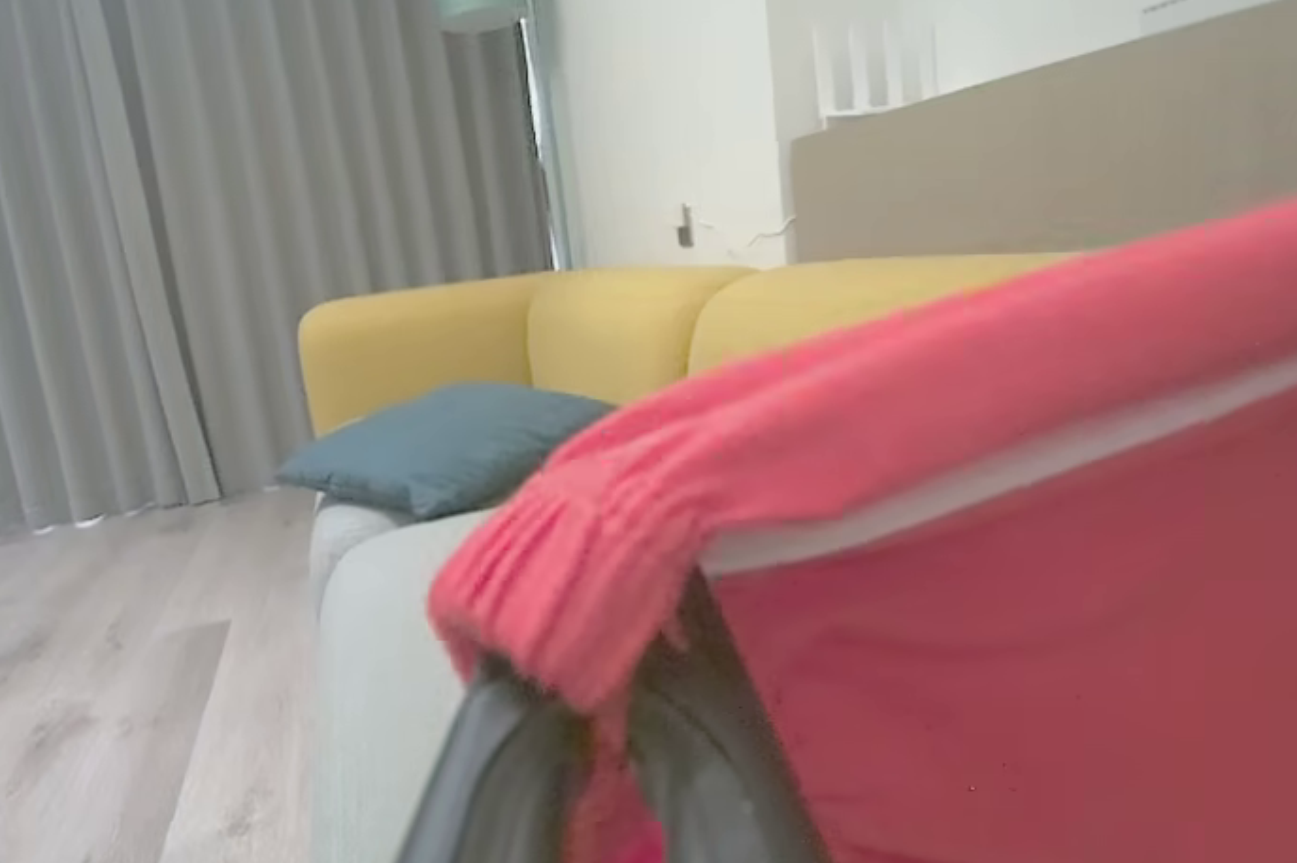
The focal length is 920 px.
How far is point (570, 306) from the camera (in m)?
2.194
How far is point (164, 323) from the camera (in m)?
3.274
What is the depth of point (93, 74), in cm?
306.7
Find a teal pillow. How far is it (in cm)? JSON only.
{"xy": [438, 455], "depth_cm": 153.4}
